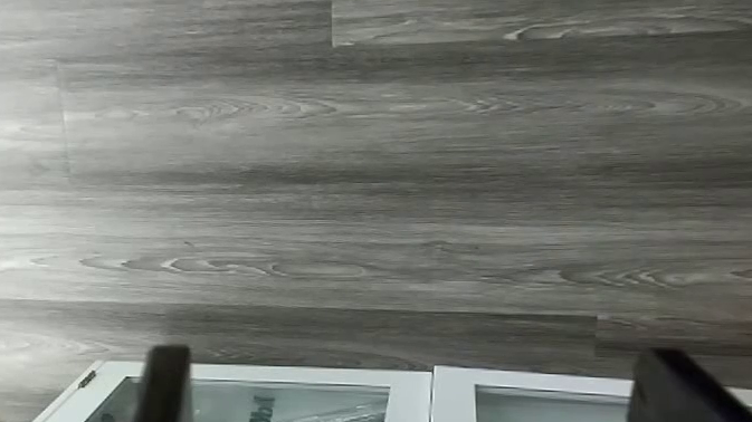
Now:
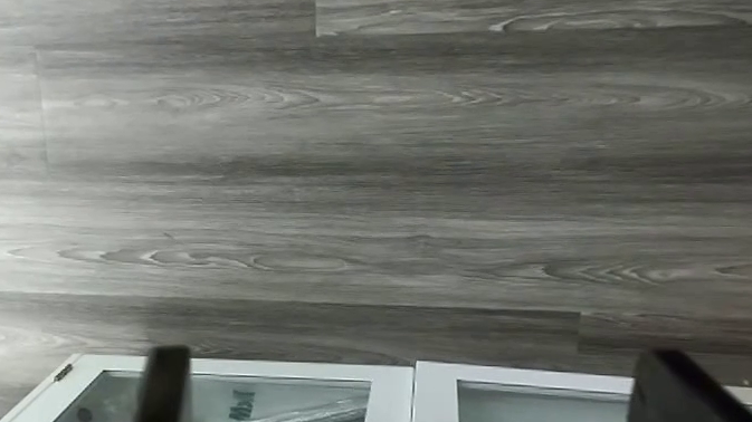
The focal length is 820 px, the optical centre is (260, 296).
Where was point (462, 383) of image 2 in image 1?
[479, 388]
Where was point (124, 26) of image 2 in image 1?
[143, 39]
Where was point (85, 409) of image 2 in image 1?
[108, 415]
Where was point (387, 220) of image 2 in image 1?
[404, 227]
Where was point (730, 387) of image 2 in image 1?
[737, 389]
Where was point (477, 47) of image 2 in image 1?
[492, 55]
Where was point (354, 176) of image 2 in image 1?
[371, 184]
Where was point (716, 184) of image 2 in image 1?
[732, 188]
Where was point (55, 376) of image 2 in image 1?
[79, 383]
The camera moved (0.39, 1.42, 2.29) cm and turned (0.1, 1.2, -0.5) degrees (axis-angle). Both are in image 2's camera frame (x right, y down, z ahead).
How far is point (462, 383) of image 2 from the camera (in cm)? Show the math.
Same point in image 1: (479, 388)
Lens distortion: small
Without the rotation = (479, 388) rotated by (-0.1, -1.2, 0.5) degrees = (460, 391)
Disparity in y = 391 - 383 = 8 px, too small to triangulate
Depth by eye: about 132.4 cm
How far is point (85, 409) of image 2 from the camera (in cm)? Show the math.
Same point in image 1: (108, 415)
Lens distortion: small
Without the rotation = (108, 415) rotated by (-0.1, -1.2, 0.5) degrees = (89, 416)
Disparity in y = 416 - 409 = 7 px, too small to triangulate
Depth by eye: about 135.9 cm
